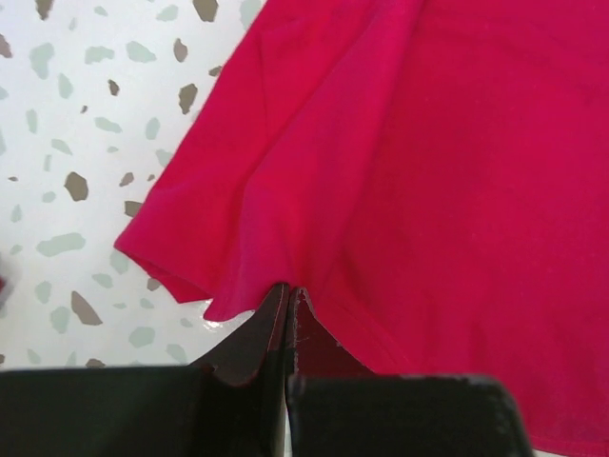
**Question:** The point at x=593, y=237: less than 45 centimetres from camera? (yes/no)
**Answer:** yes

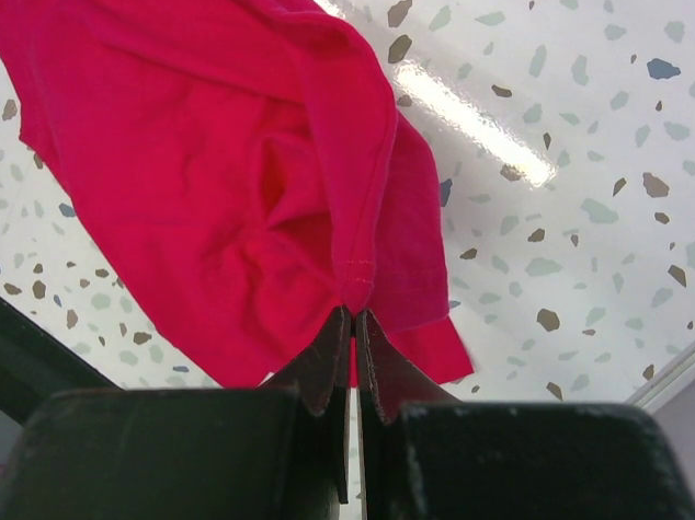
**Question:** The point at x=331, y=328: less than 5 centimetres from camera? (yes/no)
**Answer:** no

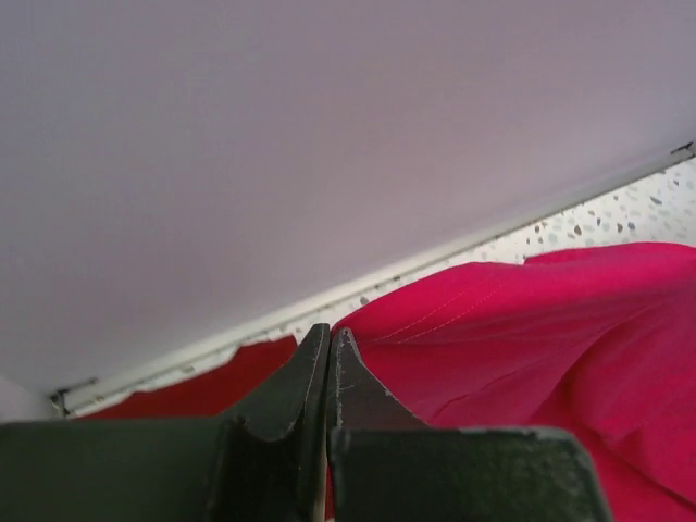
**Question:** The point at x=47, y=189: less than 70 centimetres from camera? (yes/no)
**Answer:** yes

